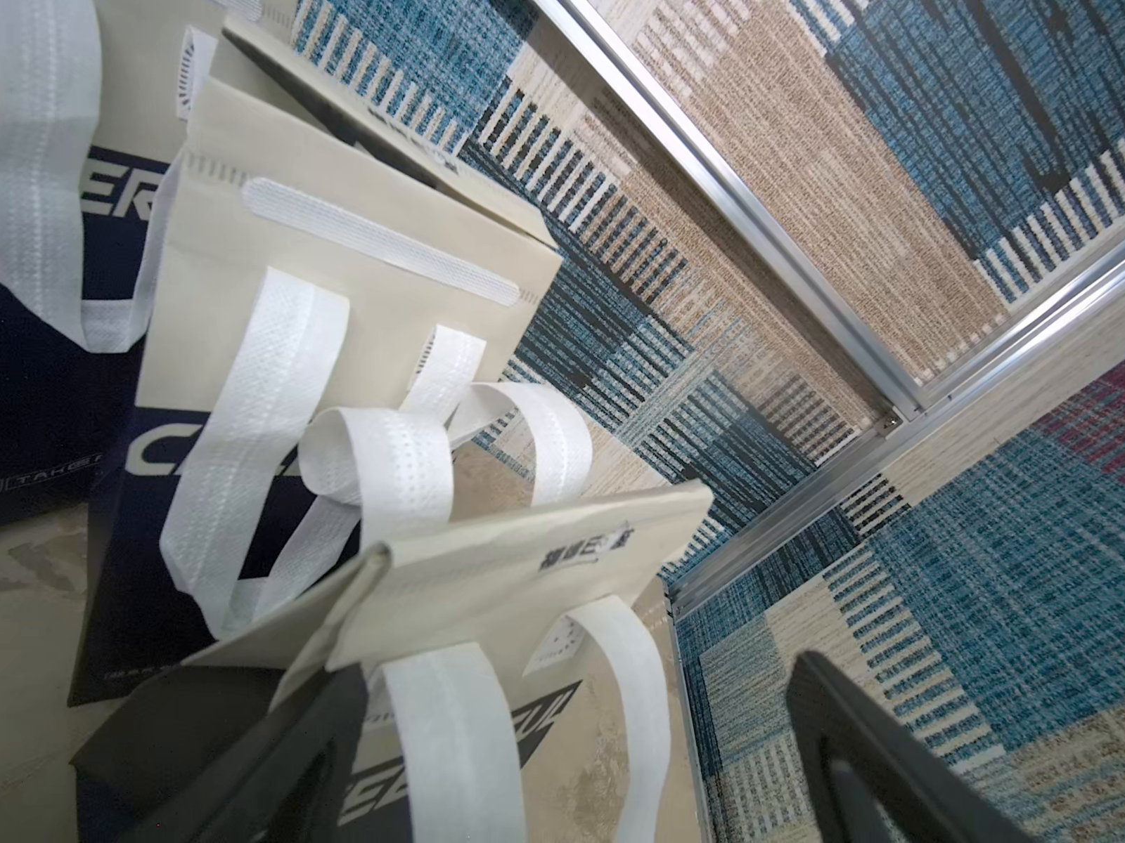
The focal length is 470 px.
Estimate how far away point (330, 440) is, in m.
0.152
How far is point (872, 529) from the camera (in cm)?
54.7
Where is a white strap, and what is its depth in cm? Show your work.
Location: (454, 721)
Edge pixels: (404, 760), (514, 739)
Apparent span = √((514 − 404)² + (760 − 739)²) = 112 px
True span ≈ 2.3 cm
Distance = focal length × true span ÷ apparent span = 470 × 2.3 ÷ 112 = 9.7 cm
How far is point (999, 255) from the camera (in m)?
0.491
